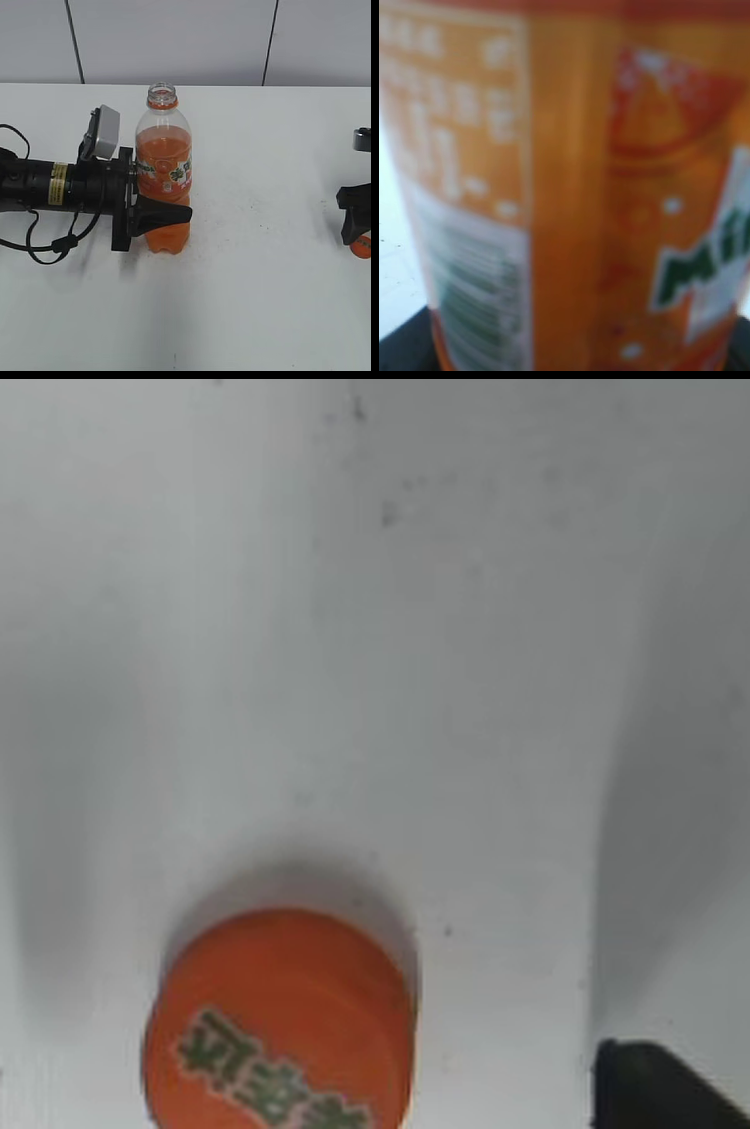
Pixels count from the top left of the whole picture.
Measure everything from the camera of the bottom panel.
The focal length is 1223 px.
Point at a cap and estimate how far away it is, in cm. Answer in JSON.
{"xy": [281, 1050], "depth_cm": 12.4}
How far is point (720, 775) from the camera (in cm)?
12.0
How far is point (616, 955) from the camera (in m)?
0.128
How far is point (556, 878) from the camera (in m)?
0.126
